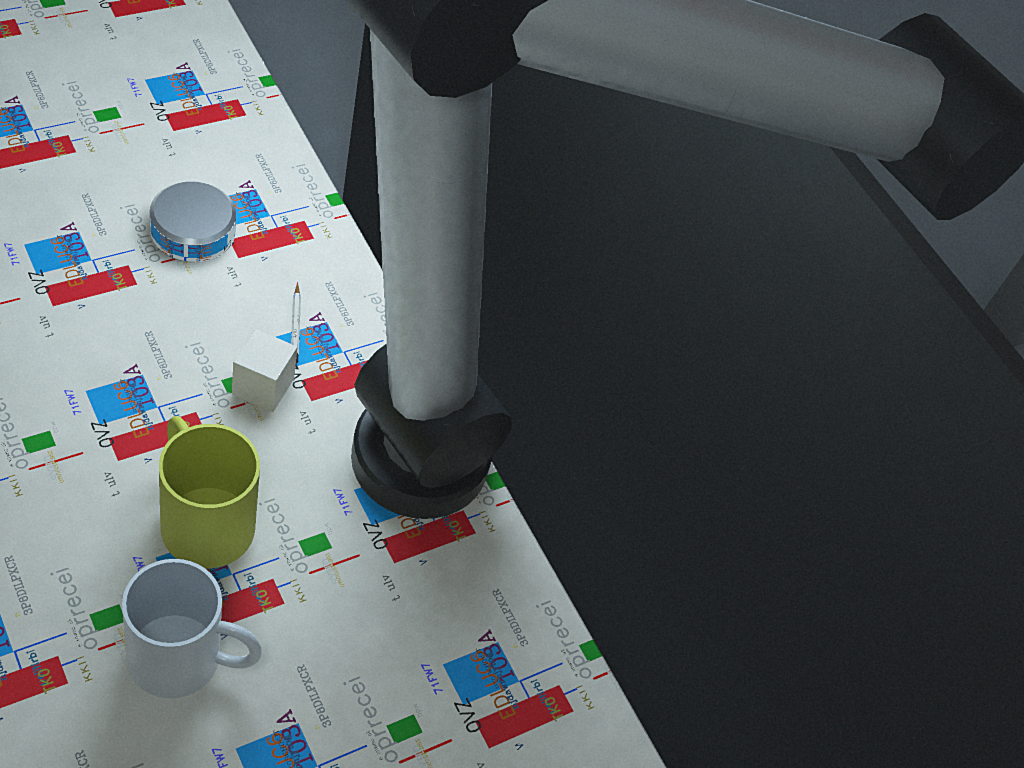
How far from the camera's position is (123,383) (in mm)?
1337

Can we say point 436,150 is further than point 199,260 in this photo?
No

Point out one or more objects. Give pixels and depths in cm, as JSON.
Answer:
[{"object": "mug", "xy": [174, 617], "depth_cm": 120.6}]

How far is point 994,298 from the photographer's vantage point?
2.69m

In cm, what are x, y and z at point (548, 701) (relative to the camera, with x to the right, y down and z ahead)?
(3.1, 27.4, 122.8)

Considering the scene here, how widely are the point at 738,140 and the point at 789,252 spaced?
126 millimetres

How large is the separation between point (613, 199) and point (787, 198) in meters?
0.33

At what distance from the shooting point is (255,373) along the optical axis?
1.31m

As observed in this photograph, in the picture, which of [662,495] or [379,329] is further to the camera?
[662,495]

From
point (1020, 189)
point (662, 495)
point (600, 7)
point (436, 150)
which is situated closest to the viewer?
point (600, 7)

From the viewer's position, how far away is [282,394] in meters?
1.35

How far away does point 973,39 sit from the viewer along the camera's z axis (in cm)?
323.2

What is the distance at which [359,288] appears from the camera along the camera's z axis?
145.5 centimetres

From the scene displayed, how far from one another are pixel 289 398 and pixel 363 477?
0.12 m

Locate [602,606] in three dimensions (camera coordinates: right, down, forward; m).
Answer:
(0.129, 0.318, 2.039)

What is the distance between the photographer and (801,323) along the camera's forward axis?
1429mm

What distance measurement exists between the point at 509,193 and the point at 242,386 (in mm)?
690

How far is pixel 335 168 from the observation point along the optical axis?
264.0 cm
